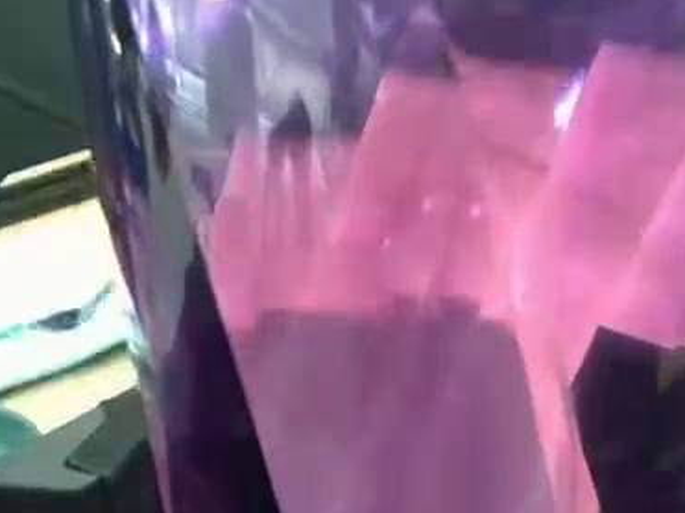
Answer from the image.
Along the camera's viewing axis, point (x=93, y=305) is 393 millimetres out.
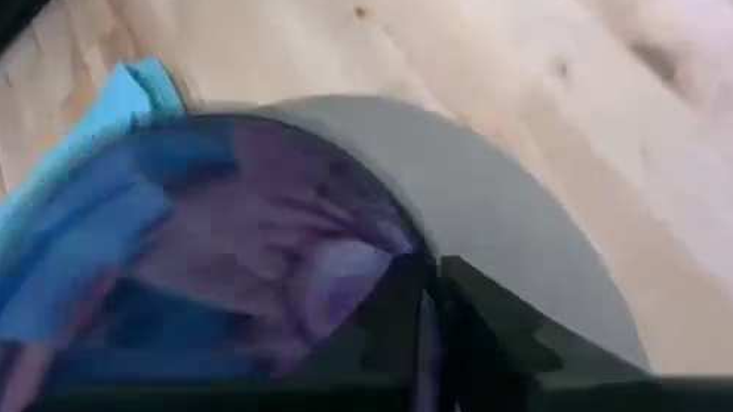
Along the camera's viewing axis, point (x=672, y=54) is 225 millimetres out.
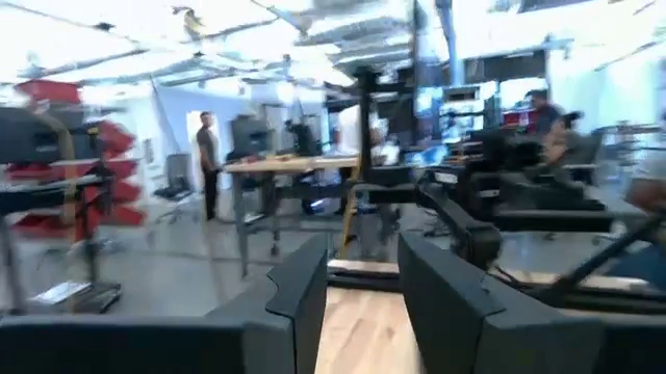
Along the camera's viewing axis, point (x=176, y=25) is 4961 millimetres out.
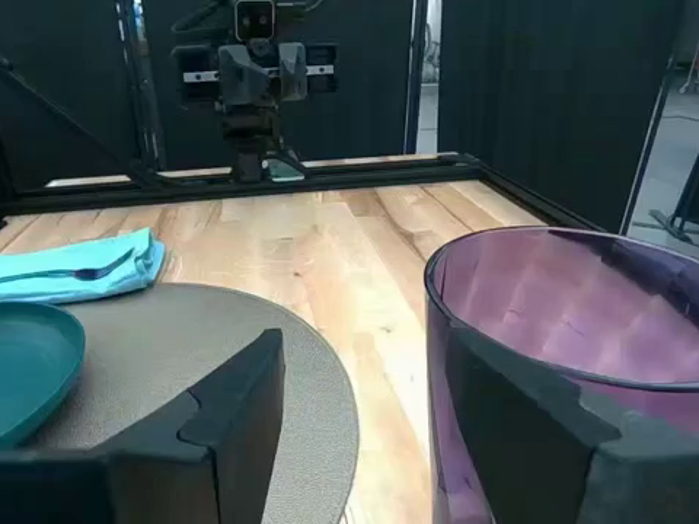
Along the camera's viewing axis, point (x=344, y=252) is 540 millimetres out.
